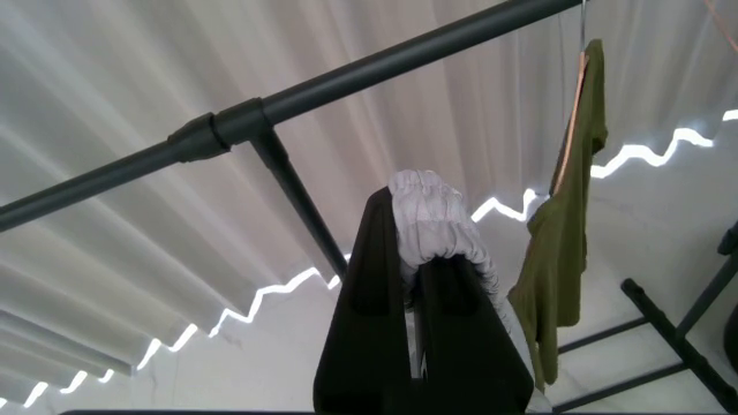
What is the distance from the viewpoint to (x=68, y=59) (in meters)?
0.806

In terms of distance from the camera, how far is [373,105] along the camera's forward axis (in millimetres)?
1087

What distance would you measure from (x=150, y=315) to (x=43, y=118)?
2.690 feet

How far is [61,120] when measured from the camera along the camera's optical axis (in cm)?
88.6

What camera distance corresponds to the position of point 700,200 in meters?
1.322

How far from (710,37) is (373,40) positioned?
1.094 m

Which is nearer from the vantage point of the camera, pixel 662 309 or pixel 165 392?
pixel 662 309

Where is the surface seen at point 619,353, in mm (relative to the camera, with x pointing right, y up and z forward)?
(738, -425, 1093)

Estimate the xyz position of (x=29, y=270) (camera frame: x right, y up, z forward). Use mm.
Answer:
(-1018, -187, 1121)

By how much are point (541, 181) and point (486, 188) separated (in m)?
0.216

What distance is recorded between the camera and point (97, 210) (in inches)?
41.67

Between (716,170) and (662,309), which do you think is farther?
(716,170)

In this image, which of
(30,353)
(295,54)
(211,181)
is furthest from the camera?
(30,353)

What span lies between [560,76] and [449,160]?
0.422m

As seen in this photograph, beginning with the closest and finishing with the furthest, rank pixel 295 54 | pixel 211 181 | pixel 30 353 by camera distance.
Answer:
pixel 295 54
pixel 211 181
pixel 30 353

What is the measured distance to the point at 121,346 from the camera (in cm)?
147.1

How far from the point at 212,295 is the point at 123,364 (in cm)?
51.0

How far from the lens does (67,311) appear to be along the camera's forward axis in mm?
1278

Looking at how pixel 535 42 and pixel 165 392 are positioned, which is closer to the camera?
pixel 535 42

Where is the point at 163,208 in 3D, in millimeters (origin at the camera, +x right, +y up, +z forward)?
(-618, 1, 1132)

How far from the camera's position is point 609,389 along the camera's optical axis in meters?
1.046

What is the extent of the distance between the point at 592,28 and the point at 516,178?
53.3 centimetres

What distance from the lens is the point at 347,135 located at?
3.739ft
